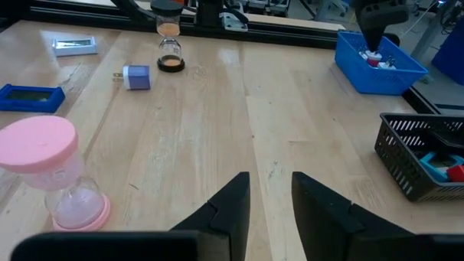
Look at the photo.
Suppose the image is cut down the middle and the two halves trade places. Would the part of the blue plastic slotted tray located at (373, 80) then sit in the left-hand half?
yes
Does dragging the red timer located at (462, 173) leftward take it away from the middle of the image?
no
